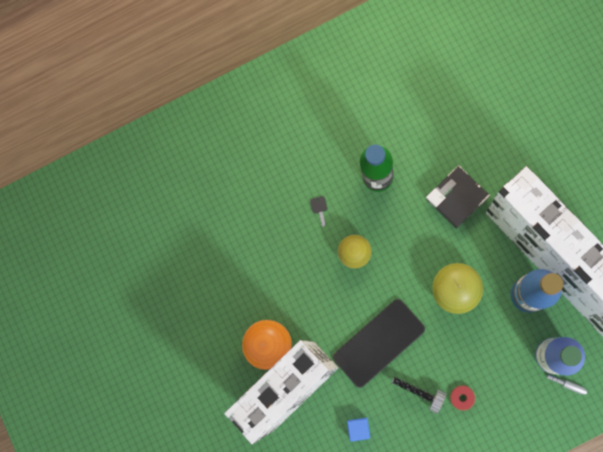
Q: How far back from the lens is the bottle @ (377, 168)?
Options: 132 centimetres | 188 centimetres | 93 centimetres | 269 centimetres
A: 132 centimetres
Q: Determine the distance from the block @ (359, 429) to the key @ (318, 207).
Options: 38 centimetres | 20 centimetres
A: 38 centimetres
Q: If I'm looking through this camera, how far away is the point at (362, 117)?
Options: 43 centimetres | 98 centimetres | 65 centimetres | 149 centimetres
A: 149 centimetres
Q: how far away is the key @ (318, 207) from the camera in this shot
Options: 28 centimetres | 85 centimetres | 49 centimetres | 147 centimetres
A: 147 centimetres
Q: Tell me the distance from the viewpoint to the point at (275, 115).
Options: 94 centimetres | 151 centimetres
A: 151 centimetres
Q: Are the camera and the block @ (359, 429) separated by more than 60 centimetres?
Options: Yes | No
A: Yes
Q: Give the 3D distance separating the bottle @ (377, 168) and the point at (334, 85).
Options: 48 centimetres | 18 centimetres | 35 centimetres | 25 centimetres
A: 25 centimetres
